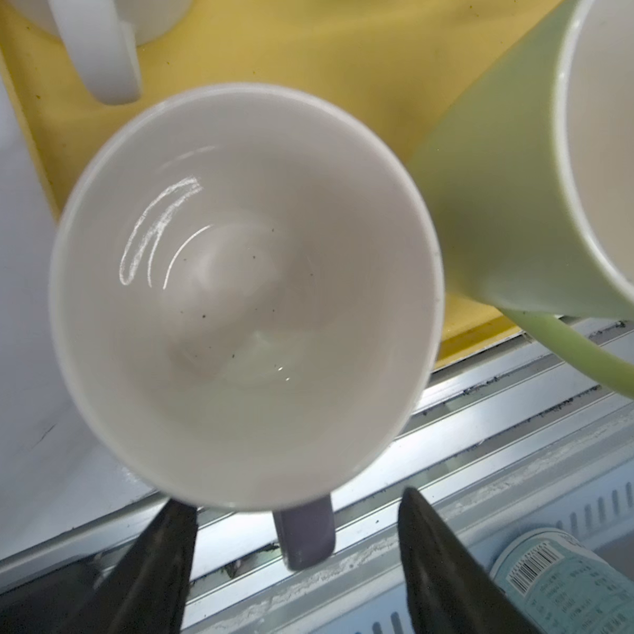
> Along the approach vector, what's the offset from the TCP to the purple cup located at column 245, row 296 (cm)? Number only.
8.1
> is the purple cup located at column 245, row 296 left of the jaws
Yes.
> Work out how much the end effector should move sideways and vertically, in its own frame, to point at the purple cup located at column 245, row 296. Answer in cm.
left 2.1 and up 2.2
